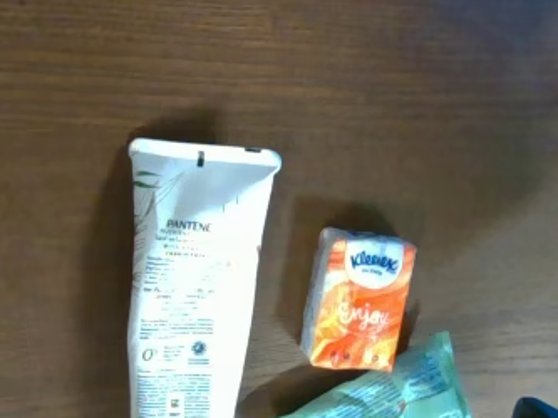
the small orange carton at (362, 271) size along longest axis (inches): 3.0
